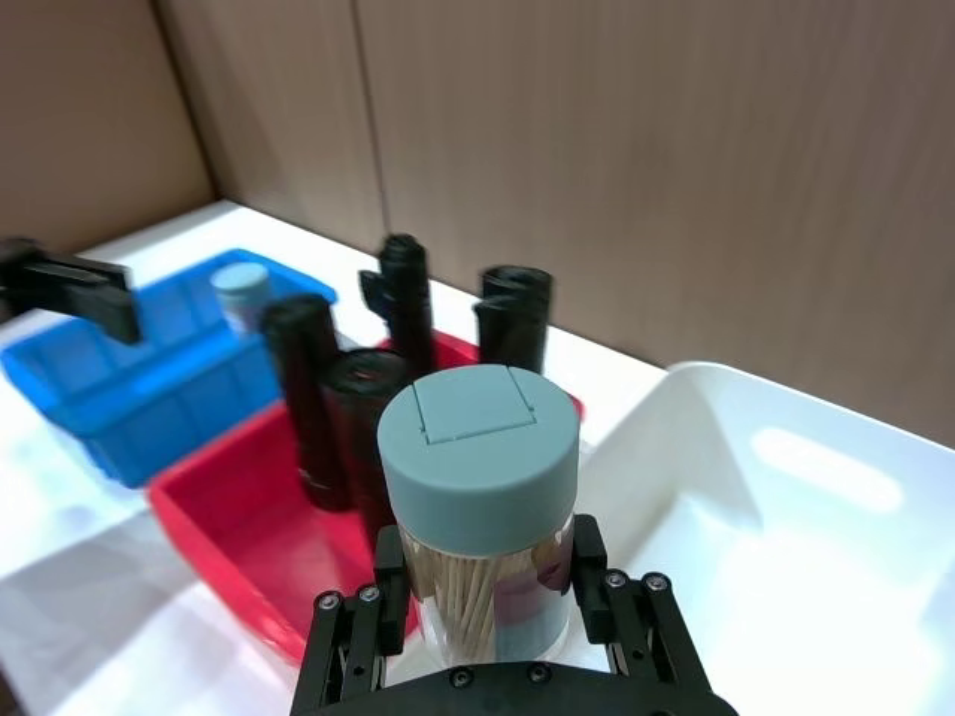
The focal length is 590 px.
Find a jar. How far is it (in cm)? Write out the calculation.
Position in the image: (475, 439)
Edges: (398, 519), (572, 508)
Size in pixels = √((572 − 398)² + (519 − 508)²) = 174 px
True size ≈ 3.9 cm
Distance = focal length × true size / size in pixels = 590 × 3.9 / 174 = 13.2 cm
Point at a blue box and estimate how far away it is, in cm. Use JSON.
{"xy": [141, 403], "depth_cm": 43.3}
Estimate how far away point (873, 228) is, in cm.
38.2
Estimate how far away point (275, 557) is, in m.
0.400
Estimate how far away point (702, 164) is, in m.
0.434
